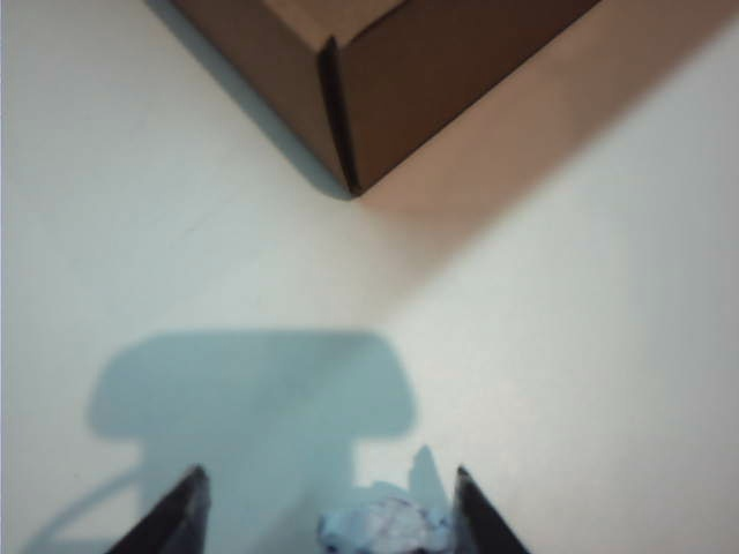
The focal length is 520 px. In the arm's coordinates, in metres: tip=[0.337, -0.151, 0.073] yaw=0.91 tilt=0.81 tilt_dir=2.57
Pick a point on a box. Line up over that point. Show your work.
Box: pixel (365, 77)
Spot straight below the gripper: (356, 474)
Offset right in the image: about 0.005 m
Offset up in the image: about 0.078 m
Image right, in the arm's axes = (cos(yaw), sin(yaw)) = (cos(0.91), sin(0.91)) = (0.614, 0.790)
Image up, in the arm's axes = (-sin(yaw), cos(yaw)) = (-0.790, 0.614)
Move = offset right * image right + offset up * image up = 0.005 * (0.614, 0.790) + 0.078 * (-0.790, 0.614) = (-0.059, 0.052) m
Goal = tip + move = (0.337, -0.151) + (-0.059, 0.052) = (0.278, -0.099) m
Length of the move = sqrt((-0.059)^2 + 0.052^2) = 0.079 m
Lined up already (within 0.02 m)? 0.079 >= 0.02, so no
